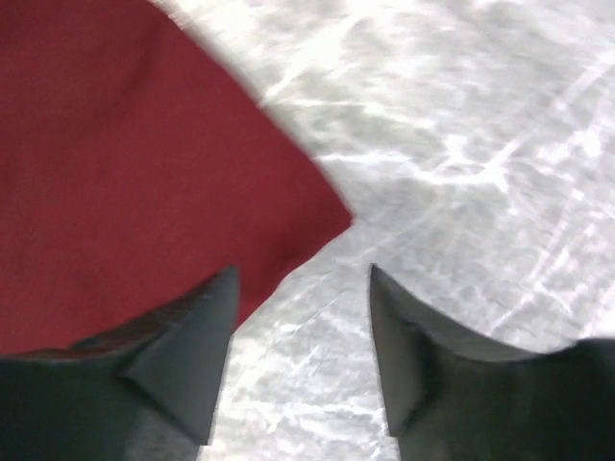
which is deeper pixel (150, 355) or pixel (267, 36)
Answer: pixel (267, 36)
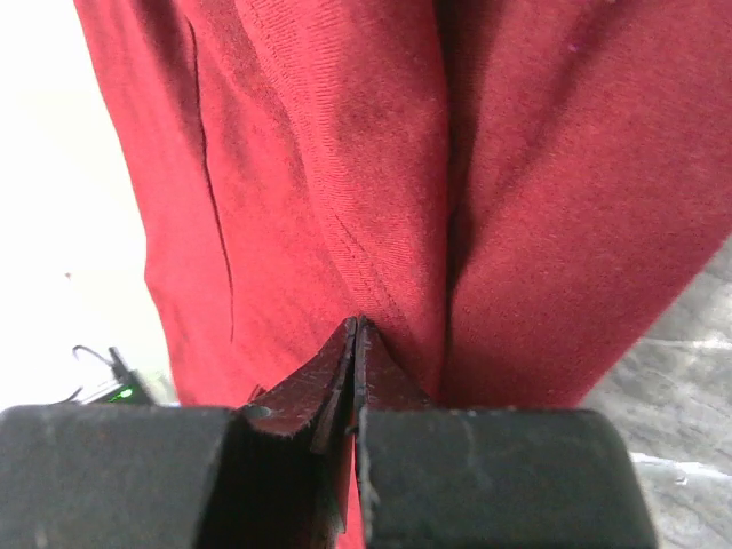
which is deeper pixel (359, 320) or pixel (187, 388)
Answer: pixel (187, 388)
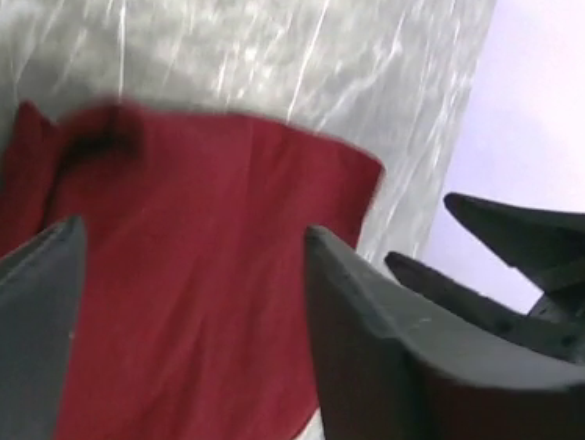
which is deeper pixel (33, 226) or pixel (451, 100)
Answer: pixel (451, 100)
